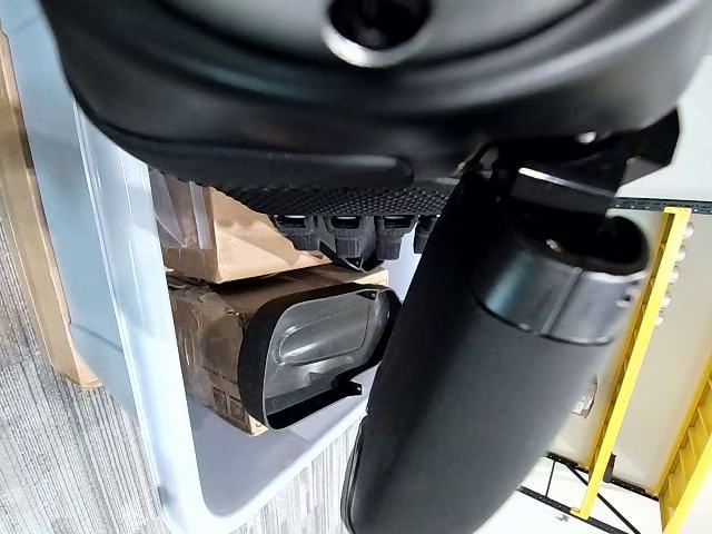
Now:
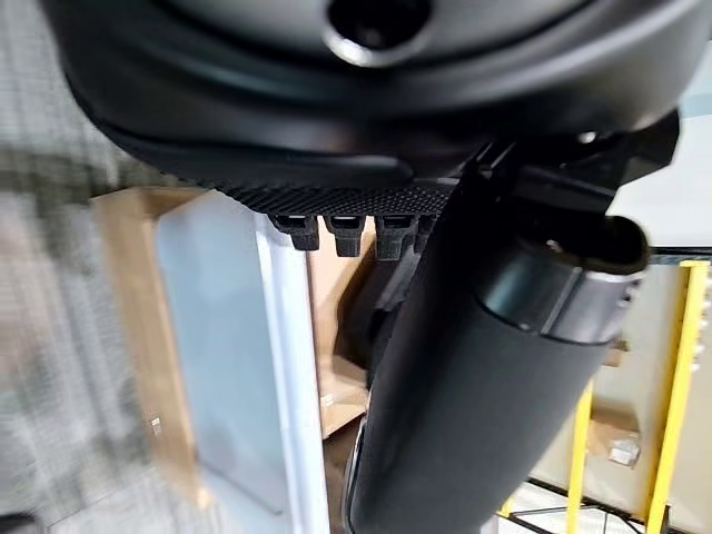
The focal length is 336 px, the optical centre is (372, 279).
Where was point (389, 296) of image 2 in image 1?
hidden
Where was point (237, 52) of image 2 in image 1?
on the gripper
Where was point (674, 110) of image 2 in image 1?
on the gripper
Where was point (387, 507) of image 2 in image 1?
on the gripper
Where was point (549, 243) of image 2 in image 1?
on the gripper
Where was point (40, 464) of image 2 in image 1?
out of view
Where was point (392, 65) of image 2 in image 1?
on the gripper
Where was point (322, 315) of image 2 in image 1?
hidden
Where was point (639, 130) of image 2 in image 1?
on the gripper
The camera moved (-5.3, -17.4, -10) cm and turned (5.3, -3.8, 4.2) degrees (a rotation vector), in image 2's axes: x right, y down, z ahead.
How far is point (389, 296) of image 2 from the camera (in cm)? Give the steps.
In image 1: hidden, so can't triangulate
Estimated depth ~ 41.1 cm
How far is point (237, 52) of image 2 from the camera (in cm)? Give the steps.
In image 1: it moves with the camera, so can't triangulate
Estimated depth ~ 4.4 cm
